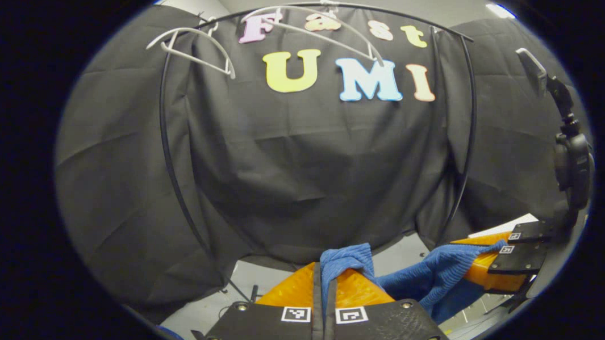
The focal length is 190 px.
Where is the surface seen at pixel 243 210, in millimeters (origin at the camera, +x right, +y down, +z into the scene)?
(-359, 280, 1039)

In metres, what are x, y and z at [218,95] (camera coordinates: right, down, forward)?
(-0.525, -0.508, 0.939)

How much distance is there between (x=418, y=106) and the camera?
865mm

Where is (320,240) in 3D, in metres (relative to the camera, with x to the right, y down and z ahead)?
(0.101, 0.496, 1.044)

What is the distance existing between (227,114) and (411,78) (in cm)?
113.8

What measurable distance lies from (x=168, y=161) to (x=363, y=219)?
1.02m

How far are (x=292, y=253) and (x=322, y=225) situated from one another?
326 mm

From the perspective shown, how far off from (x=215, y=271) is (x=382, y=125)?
5.005 feet

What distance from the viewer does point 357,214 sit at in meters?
1.00

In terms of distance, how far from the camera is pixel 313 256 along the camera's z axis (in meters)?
1.08

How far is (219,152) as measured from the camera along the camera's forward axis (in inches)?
38.48

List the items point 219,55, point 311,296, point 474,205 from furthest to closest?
point 219,55
point 474,205
point 311,296

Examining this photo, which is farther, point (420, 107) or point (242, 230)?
point (242, 230)

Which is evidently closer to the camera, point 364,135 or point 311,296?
point 311,296

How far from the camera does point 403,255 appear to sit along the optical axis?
0.93 metres

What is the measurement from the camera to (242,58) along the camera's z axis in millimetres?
909

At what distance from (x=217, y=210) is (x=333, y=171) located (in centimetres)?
79.5

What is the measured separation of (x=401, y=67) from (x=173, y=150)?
150.3 cm

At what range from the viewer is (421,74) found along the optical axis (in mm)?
804

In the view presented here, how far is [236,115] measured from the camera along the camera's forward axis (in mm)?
944

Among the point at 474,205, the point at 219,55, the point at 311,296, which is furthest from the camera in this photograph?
the point at 219,55

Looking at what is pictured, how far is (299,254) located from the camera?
42.50 inches

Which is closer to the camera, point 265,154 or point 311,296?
point 311,296
